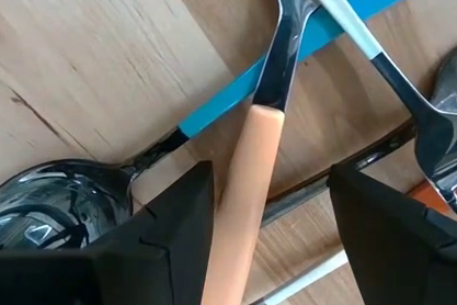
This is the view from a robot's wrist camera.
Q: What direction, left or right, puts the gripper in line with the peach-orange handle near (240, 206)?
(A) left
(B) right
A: A
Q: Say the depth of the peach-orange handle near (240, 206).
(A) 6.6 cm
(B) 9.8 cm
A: B
